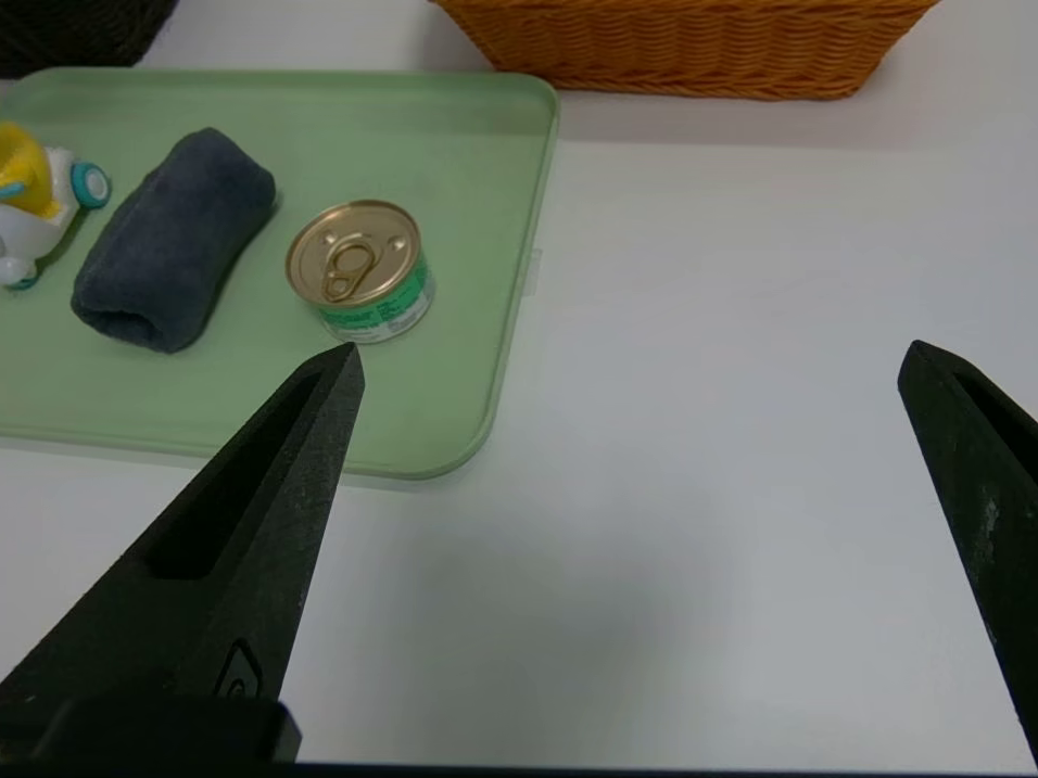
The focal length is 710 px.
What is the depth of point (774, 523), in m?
0.29
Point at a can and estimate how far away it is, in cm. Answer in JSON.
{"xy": [361, 269], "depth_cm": 32.8}
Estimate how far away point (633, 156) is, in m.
0.40
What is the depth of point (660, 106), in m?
0.42
